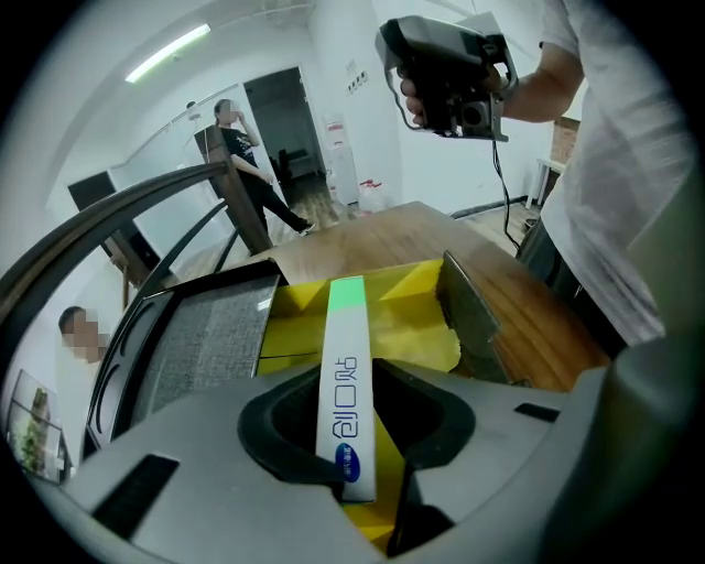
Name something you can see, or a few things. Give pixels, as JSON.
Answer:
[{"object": "wooden tabletop", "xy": [530, 325]}, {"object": "small package", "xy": [344, 346]}, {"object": "open container", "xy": [416, 308]}]

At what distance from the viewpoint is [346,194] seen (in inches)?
104.01

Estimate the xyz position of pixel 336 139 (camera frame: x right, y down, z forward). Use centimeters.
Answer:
(-27.4, -223.7, 213.9)

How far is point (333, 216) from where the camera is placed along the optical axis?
97.36 inches

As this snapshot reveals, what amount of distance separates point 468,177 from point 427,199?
616mm

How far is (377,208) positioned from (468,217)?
1145mm

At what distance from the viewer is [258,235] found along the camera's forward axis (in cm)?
139.5

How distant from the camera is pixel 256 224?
1342 mm

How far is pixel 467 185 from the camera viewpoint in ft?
4.982

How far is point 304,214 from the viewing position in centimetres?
281.1

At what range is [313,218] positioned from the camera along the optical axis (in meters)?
2.573

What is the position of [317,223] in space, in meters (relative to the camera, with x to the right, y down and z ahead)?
(-0.550, -0.893, 2.423)

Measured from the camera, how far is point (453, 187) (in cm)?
149.6

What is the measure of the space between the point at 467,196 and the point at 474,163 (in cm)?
38.7

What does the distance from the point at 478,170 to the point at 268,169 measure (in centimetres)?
351.4
